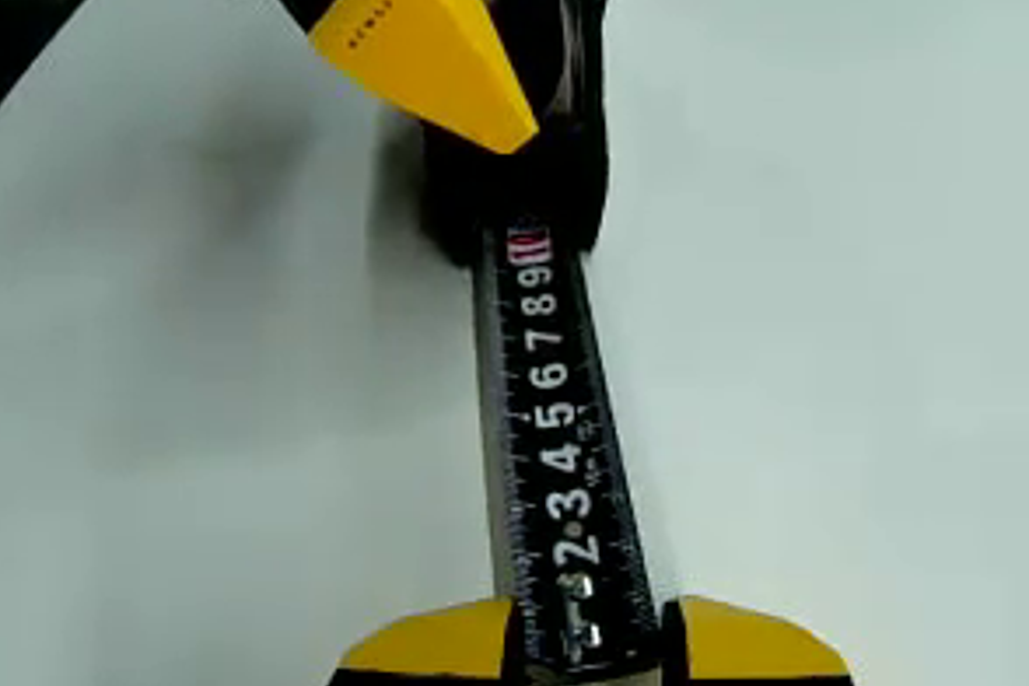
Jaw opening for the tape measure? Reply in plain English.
2.4 centimeters or so.
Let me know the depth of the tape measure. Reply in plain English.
Maybe 11.0 centimeters.
